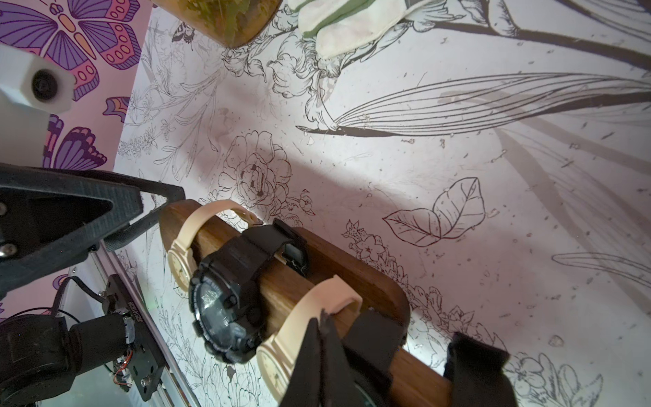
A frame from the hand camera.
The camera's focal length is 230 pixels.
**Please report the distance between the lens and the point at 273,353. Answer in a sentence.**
From the viewpoint of this photo, the point at 273,353 is 109 mm away.

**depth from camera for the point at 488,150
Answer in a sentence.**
In camera coordinates, the point at 488,150 has a depth of 150 mm.

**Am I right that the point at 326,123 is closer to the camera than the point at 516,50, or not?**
no

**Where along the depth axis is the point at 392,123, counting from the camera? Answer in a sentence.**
By my estimate, the point at 392,123 is 181 mm from the camera.

